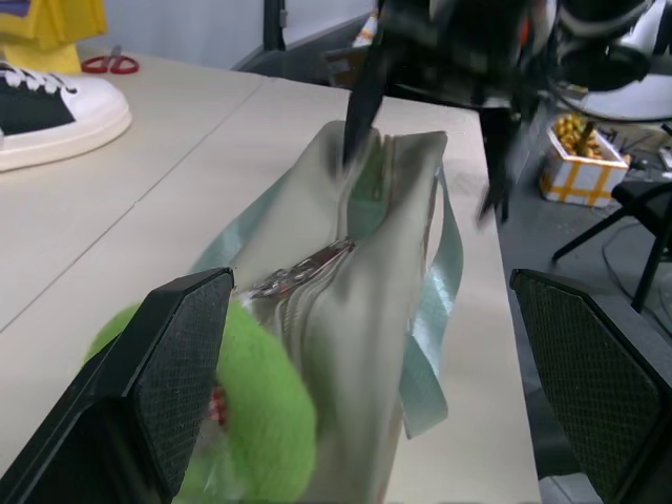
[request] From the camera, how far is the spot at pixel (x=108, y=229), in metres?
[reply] About 0.387 m.
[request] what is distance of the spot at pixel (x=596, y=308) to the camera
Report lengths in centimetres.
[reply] About 7.1 cm.
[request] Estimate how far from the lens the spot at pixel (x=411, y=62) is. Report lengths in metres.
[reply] About 0.225 m.
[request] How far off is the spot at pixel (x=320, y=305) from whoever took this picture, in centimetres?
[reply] About 14.2 cm.
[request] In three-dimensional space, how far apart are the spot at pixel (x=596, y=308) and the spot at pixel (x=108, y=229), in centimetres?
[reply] About 41.1 cm.
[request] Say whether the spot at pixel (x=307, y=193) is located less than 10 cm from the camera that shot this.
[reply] No.
